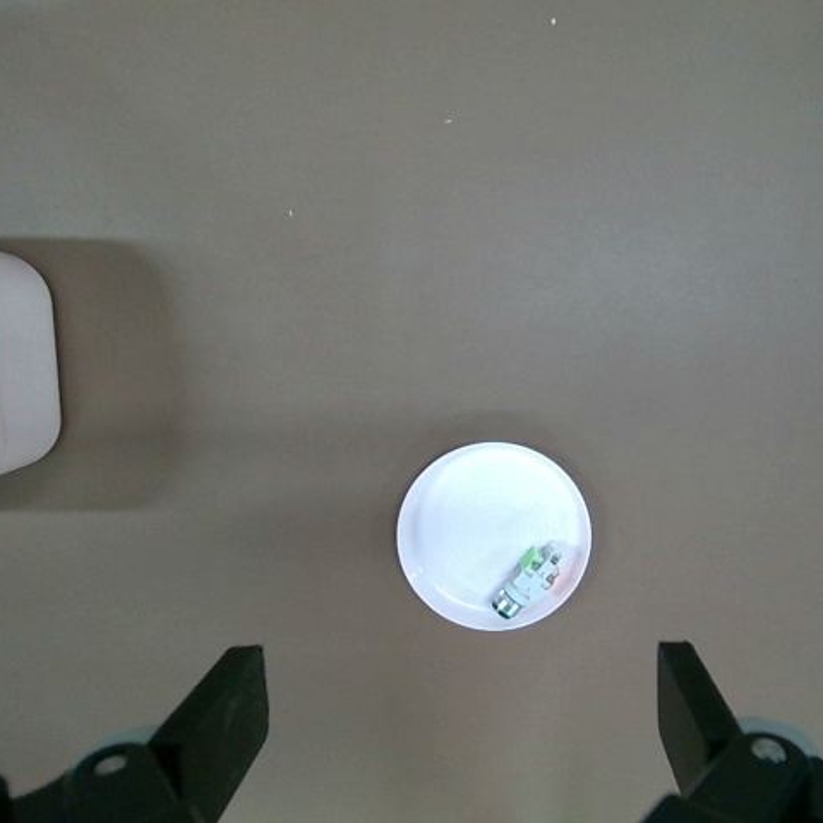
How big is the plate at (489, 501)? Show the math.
Physical size: about 18.4 cm
Edge pixels: (396, 536), (590, 536)
Apparent size = 590 - 396 = 194 px
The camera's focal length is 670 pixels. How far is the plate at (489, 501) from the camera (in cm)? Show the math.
Depth = focal length * physical size / apparent size = 670 * 18.4 / 194 = 63.5 cm
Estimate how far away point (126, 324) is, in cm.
62.2
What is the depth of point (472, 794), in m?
0.679
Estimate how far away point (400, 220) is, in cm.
61.1
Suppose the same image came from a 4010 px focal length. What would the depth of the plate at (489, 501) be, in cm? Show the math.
Depth = focal length * physical size / apparent size = 4010 * 18.4 / 194 = 380.3 cm
